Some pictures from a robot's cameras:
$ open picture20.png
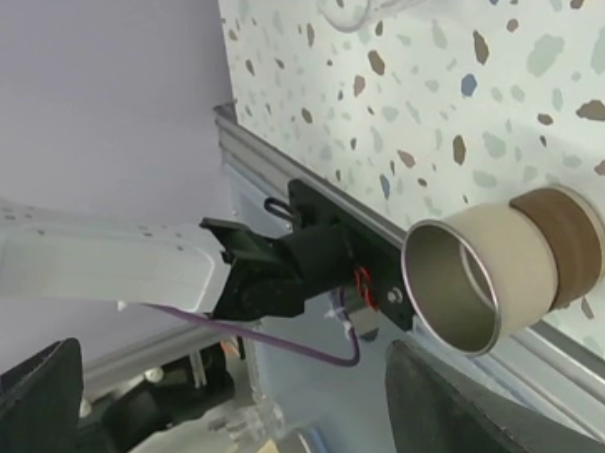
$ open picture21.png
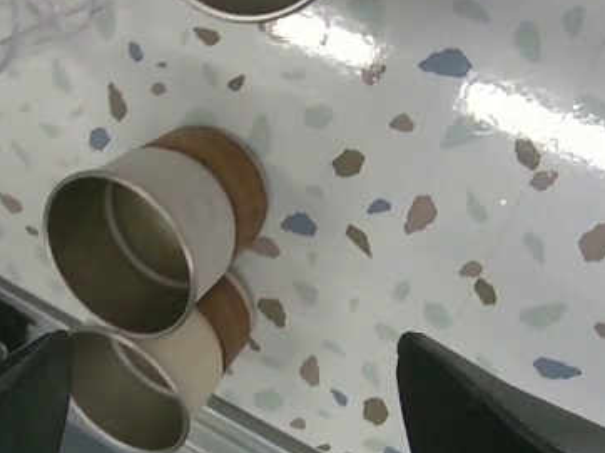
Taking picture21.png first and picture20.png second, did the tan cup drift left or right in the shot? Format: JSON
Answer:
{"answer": "right"}
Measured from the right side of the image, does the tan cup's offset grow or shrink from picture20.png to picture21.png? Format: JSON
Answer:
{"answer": "grow"}
